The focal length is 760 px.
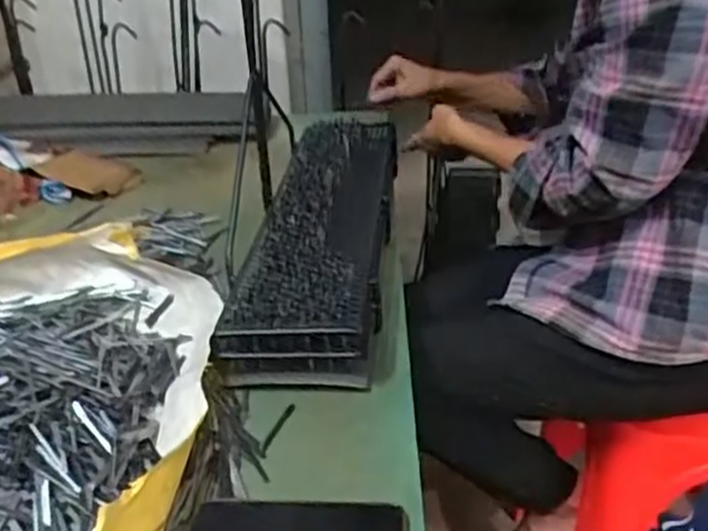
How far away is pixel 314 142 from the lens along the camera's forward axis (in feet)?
3.92

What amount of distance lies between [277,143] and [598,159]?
56.1cm

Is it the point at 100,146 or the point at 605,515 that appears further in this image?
the point at 100,146

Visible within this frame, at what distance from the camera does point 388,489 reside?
61.5cm

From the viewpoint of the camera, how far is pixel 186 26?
2.01 meters

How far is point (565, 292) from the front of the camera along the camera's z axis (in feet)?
3.00

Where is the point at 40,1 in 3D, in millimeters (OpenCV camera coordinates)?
(-880, -740, 2097)

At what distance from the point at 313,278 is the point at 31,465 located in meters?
0.33

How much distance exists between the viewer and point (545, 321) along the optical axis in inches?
35.52

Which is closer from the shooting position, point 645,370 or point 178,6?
point 645,370

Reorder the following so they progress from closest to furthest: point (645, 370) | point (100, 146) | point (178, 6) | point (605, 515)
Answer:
1. point (645, 370)
2. point (605, 515)
3. point (100, 146)
4. point (178, 6)

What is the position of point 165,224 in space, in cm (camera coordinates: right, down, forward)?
(-27.6, -6.0, 110.1)

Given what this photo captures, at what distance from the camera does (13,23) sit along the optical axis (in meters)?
2.08

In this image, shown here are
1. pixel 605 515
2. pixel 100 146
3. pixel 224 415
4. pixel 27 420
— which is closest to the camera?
pixel 27 420

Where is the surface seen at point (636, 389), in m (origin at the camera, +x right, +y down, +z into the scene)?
(0.330, 0.144, 0.909)

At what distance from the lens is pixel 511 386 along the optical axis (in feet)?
3.06

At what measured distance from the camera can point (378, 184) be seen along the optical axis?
1.06m

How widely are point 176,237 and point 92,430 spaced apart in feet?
1.54

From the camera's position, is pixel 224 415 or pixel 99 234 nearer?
pixel 224 415

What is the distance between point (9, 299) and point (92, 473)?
0.40 meters

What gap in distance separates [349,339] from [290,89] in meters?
1.70

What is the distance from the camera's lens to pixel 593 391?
92.0cm

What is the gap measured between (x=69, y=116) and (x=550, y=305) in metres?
1.09
